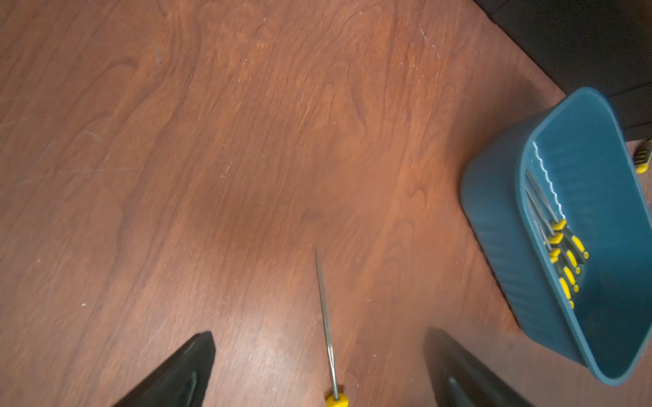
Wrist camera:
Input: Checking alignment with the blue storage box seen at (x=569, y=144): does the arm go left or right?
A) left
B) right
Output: B)
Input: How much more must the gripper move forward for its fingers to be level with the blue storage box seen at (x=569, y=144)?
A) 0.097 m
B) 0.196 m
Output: B)
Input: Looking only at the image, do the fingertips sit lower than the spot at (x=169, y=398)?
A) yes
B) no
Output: B)
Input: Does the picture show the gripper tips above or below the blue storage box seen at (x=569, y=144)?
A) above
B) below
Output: B)
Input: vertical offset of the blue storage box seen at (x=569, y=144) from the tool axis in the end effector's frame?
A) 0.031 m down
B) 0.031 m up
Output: B)
